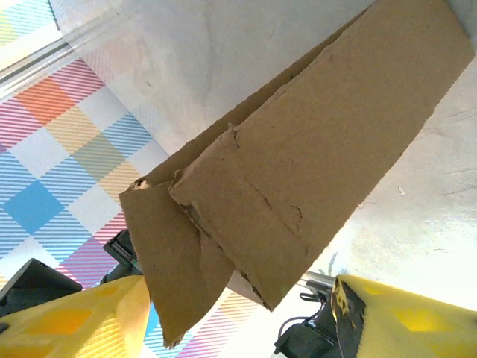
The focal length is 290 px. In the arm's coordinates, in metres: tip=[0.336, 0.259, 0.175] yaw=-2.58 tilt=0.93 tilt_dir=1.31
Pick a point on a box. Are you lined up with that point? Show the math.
Box: at (328, 135)
Spot straight below the gripper: (239, 290)
Error right in the image ≈ -0.012 m, after correcting for the viewing angle (in raw pixels, the point is right of the landing spot)
Error up in the image ≈ 0.015 m
Image right, in the arm's axes = (cos(yaw), sin(yaw)) = (cos(-2.58), sin(-2.58)) = (-0.846, -0.533)
Image up, in the arm's axes = (-sin(yaw), cos(yaw)) = (0.533, -0.846)
Move = error right * image right + error up * image up = -0.012 * (-0.846, -0.533) + 0.015 * (0.533, -0.846) = (0.018, -0.006) m
New position = tip + move = (0.336, 0.259) + (0.018, -0.006) = (0.354, 0.253) m
Distance to move = sqrt(0.018^2 + (-0.006)^2) = 0.019 m
Lined up (within 0.02 m)? 0.019 < 0.02, so yes
